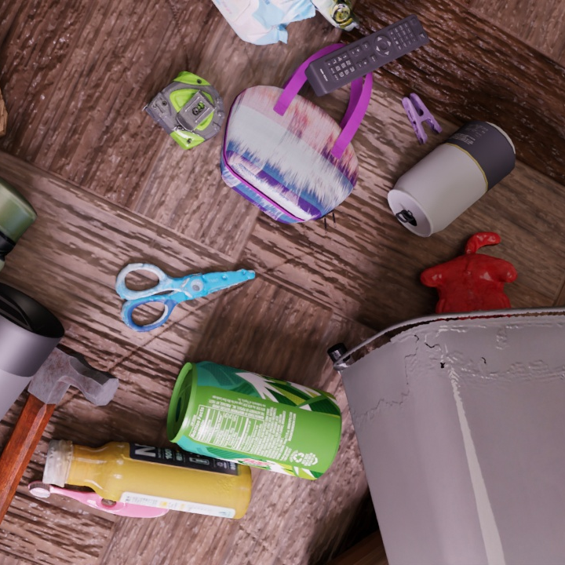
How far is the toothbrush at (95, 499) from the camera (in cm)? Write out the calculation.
Opposite edges: (27, 486), (161, 515)
Physical span across the view ≈ 12.8 cm
Span in the image = √((161 − 27)² + (515 − 486)²) = 137 px
Focal length ≈ 720 px
Distance = focal length × physical span / span in the image = 720 × 12.8 / 137 = 67.3 cm
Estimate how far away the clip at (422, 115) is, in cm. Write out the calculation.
Opposite edges: (410, 93), (437, 133)
Physical span across the view ≈ 4.8 cm
Span in the image = √((437 − 410)² + (133 − 93)²) = 48 px
Distance = focal length × physical span / span in the image = 720 × 4.8 / 48 = 72.0 cm
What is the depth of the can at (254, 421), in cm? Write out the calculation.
Opposite edges: (170, 399), (341, 439)
Physical span across the view ≈ 16.1 cm
Span in the image = √((341 − 170)² + (439 − 399)²) = 176 px
Distance = focal length × physical span / span in the image = 720 × 16.1 / 176 = 65.9 cm
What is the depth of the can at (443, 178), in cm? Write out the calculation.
Opposite edges: (399, 222), (504, 132)
Physical span across the view ≈ 13.3 cm
Span in the image = √((504 − 399)² + (222 − 132)²) = 138 px
Distance = focal length × physical span / span in the image = 720 × 13.3 / 138 = 69.4 cm
